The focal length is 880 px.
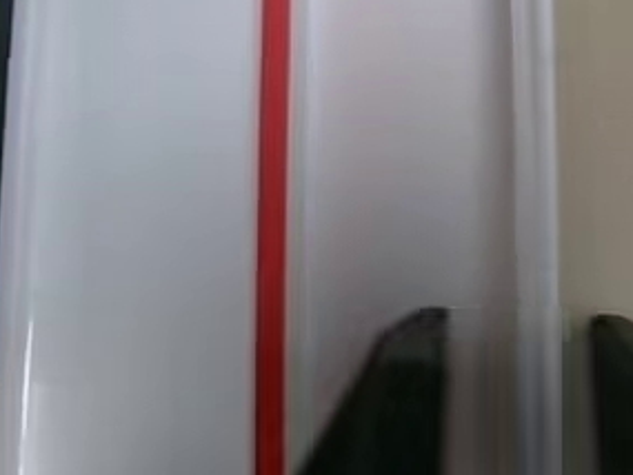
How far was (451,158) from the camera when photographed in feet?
0.42

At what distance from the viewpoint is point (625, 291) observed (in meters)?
0.12

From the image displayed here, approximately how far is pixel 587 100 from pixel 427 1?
2.9cm

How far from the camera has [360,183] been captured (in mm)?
132

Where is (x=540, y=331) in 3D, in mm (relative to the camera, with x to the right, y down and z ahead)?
(32, 13, 119)

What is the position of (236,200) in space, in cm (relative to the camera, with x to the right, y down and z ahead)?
(-1.1, -0.5, 13.6)

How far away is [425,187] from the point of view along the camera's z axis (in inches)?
5.08

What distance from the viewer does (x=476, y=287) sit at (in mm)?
124

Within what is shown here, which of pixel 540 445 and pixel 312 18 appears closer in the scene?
pixel 540 445

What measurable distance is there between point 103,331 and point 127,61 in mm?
43

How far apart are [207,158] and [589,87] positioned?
0.06 meters

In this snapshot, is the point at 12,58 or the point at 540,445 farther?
the point at 12,58

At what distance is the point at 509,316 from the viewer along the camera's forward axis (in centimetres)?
12.2

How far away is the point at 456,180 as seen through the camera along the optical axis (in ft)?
0.42

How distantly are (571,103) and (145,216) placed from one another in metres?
0.07

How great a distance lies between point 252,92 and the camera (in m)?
0.14

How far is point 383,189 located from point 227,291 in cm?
2.8

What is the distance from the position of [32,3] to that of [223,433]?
7.6cm

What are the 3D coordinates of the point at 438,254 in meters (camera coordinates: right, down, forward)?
(0.018, 0.002, 0.127)

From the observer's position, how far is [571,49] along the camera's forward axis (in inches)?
5.15
